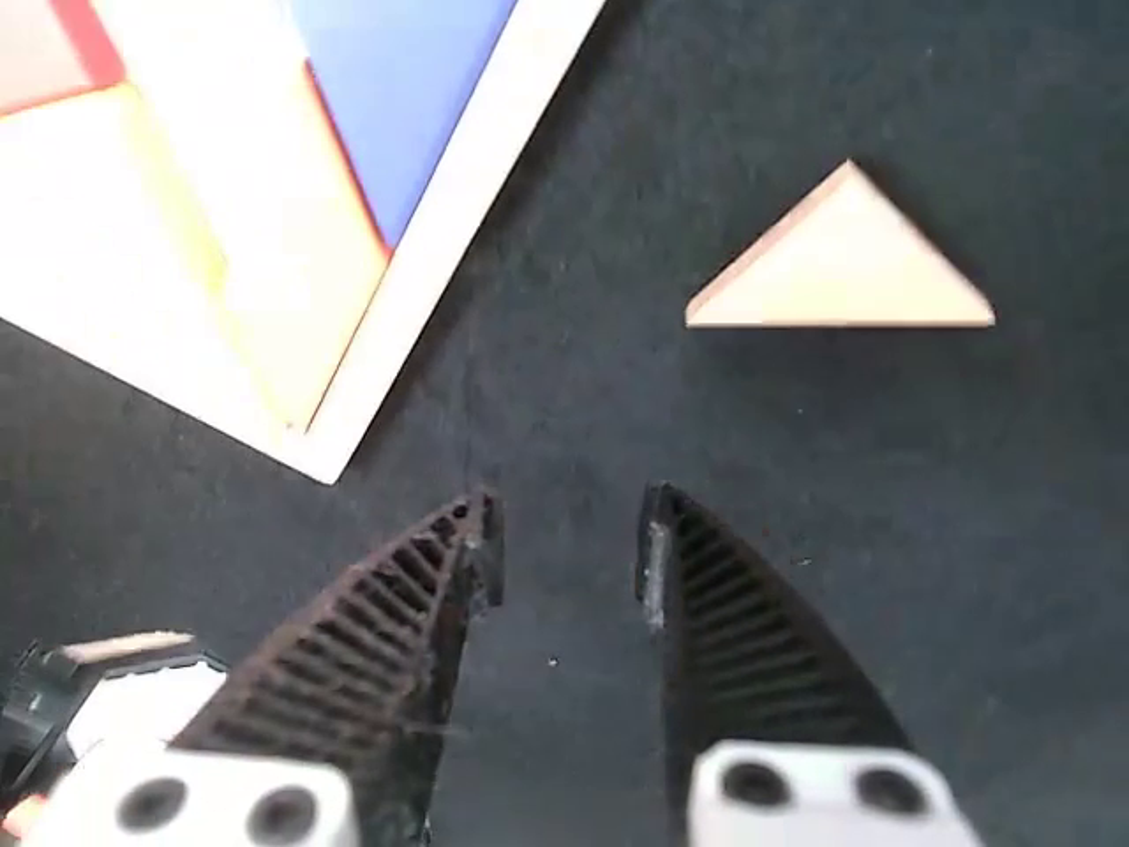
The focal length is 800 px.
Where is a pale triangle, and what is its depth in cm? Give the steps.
Location: (844, 265)
Endpoints: (840, 164), (840, 327)
Span in the image = 327 − 164 = 163 px
Physical span ≈ 2.8 cm
Distance from the camera = focal length × physical span ÷ span in the image = 800 × 2.8 ÷ 163 = 13.7 cm
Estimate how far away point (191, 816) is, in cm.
7.2
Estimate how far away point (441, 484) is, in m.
0.183
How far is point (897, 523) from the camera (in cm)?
17.0
